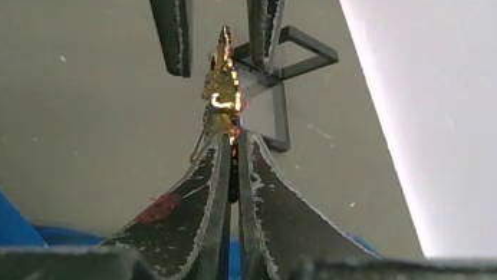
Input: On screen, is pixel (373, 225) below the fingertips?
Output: Yes.
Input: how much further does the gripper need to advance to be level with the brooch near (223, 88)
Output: 8 mm.
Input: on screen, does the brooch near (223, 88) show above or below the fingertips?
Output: Above.
